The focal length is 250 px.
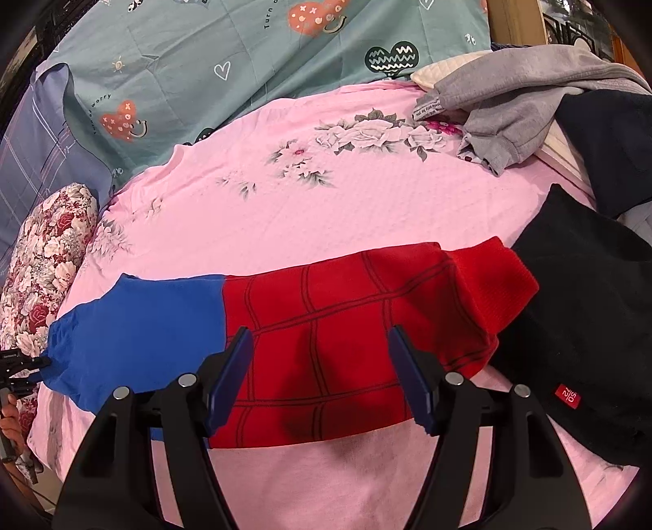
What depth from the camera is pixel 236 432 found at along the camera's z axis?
0.402ft

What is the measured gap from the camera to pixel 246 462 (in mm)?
120

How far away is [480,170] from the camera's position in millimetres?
259

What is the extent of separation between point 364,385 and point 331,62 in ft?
2.06

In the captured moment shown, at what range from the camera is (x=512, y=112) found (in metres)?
0.22

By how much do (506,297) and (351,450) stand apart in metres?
0.12

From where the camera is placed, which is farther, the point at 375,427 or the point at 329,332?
the point at 329,332

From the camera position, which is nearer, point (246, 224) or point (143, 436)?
point (143, 436)

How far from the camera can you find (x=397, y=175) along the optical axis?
281 mm

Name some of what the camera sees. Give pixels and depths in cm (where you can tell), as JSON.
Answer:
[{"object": "pink bedsheet", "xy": [366, 195], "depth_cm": 27.0}, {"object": "pants", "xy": [359, 309]}]

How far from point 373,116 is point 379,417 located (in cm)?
45.2

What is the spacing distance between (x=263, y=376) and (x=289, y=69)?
609mm

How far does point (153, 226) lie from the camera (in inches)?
15.08

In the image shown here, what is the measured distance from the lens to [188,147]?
52.1cm

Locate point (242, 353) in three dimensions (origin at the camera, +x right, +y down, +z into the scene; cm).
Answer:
(-3.4, 3.7, 9.8)

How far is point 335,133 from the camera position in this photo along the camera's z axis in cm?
38.4

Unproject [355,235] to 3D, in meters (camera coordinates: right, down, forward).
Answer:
(0.030, -0.029, 0.237)

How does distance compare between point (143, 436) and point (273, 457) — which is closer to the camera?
point (143, 436)
